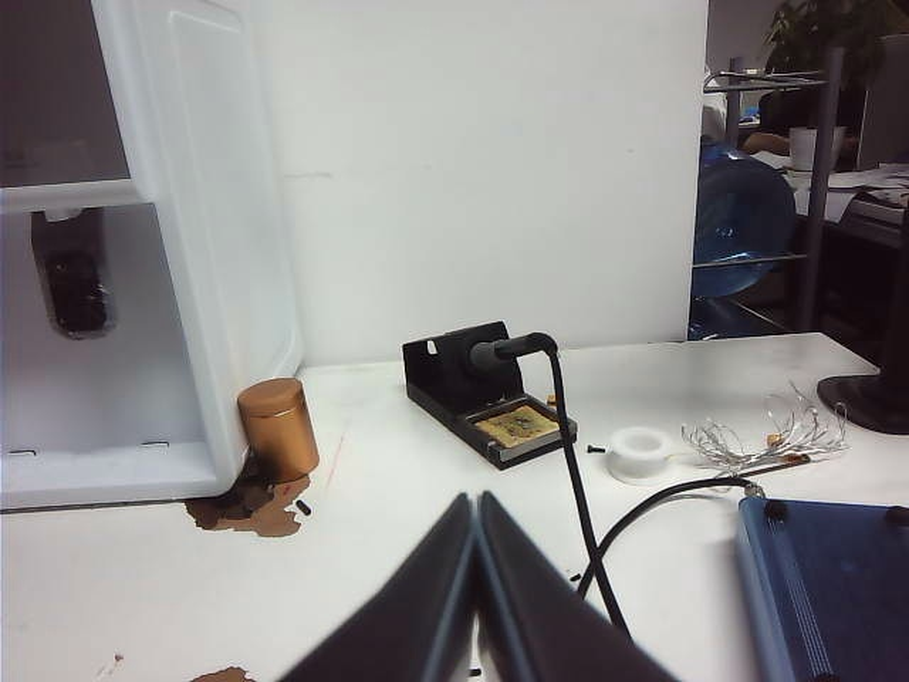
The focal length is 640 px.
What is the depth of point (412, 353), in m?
0.588
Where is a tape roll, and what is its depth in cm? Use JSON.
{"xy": [639, 448], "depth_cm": 48.6}
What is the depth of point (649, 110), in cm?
63.8
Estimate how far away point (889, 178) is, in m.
1.484
